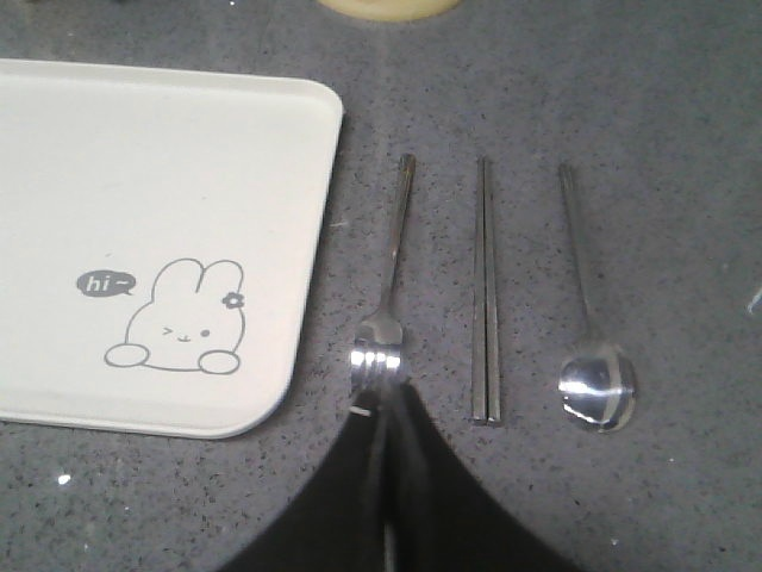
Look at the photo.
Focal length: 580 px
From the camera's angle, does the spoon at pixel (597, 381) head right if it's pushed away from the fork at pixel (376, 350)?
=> yes
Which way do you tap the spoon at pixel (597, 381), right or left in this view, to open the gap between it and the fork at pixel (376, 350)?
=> right
